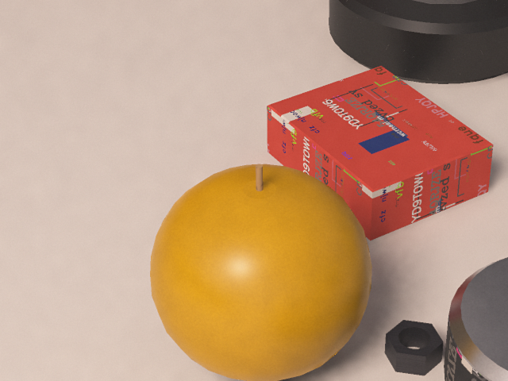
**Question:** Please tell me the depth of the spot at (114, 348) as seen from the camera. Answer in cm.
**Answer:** 52.0 cm

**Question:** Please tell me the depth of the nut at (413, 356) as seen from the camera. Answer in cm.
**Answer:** 49.9 cm

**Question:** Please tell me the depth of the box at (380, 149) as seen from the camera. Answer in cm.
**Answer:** 58.2 cm

